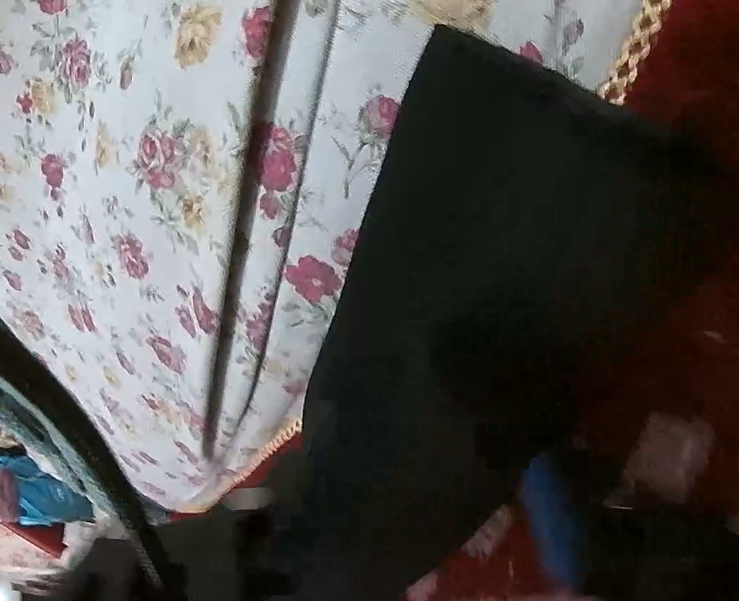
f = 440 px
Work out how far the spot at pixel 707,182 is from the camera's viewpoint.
Approximately 0.078 m

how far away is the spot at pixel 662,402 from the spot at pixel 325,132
Approximately 0.124 m

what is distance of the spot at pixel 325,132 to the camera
Approximately 0.135 m

